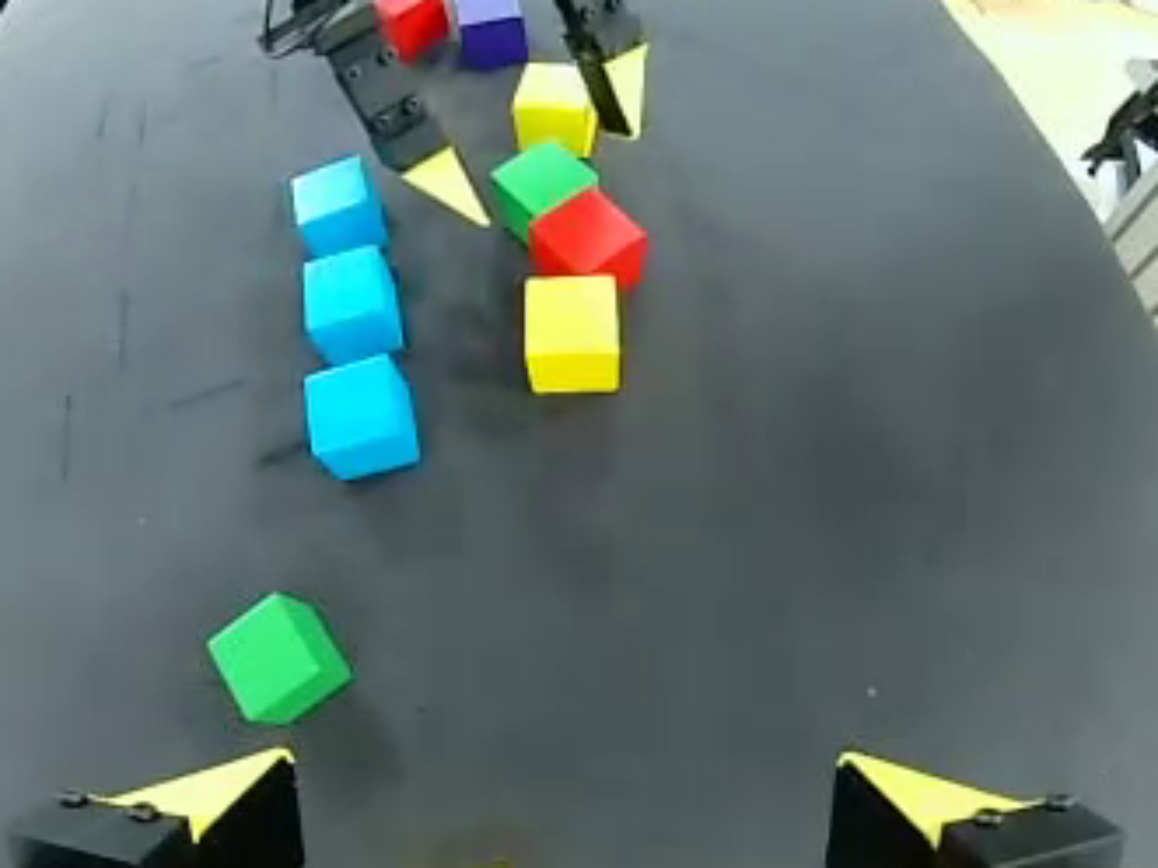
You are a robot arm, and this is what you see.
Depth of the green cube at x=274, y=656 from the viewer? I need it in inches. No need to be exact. It's roughly 8 inches from the lens.
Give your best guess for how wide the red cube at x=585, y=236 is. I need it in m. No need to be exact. I'd put it at 0.04 meters.
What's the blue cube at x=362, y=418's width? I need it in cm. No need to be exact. About 4 centimeters.
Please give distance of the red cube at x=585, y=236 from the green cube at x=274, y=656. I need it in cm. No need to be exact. That's roughly 17 centimeters.
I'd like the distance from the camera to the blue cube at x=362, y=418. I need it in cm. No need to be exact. Looks like 23 centimeters.
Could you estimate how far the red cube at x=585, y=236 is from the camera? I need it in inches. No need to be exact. The depth is 10 inches.
